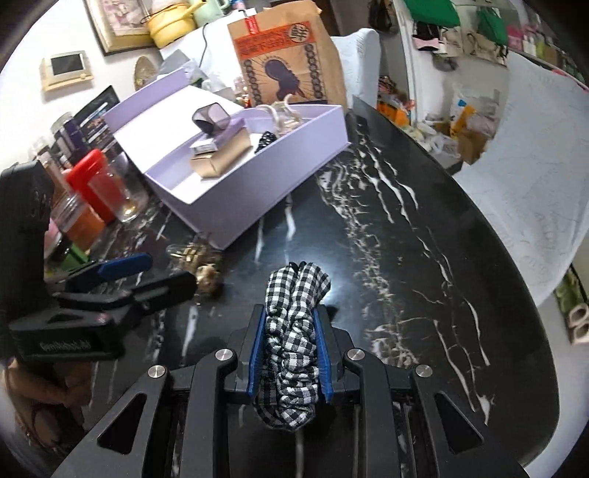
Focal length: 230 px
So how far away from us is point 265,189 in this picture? It's 21.4 centimetres away.
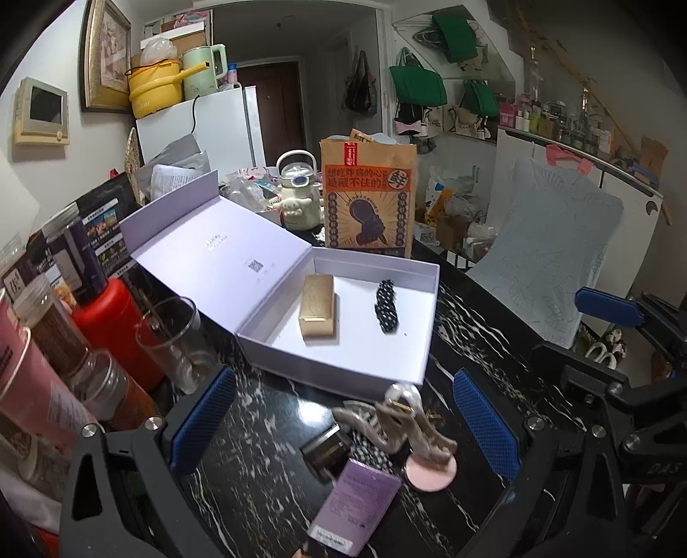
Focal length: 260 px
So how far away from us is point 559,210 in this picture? It's 61.3 centimetres away.
